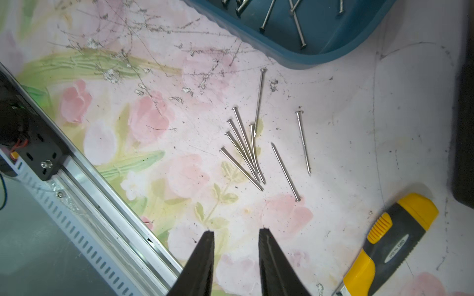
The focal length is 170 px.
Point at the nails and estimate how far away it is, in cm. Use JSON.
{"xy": [285, 172], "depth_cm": 20.6}
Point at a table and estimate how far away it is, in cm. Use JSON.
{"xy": [346, 115], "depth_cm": 18.7}
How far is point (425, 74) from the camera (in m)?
0.169
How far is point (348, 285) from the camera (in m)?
0.198
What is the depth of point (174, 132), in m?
0.230
